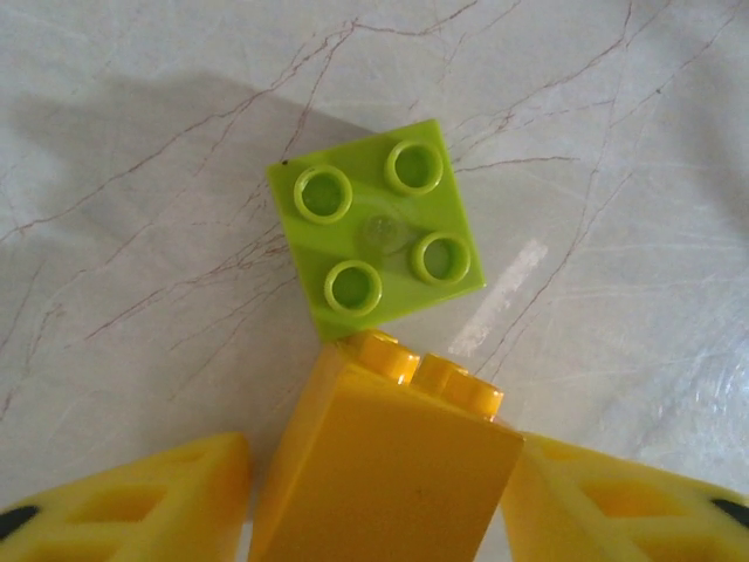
<question>Is the lime green brick seen at (370, 207) small enough across to fit a 3 inches opening? (Y/N)</question>
<answer>Y</answer>
<question>The glossy yellow-orange brick seen at (393, 463) — depth? Round it. Spell it out.</question>
<answer>three inches</answer>
<question>distance camera the lime green brick seen at (370, 207)
Round it. Spell it out.</question>
<answer>three inches</answer>
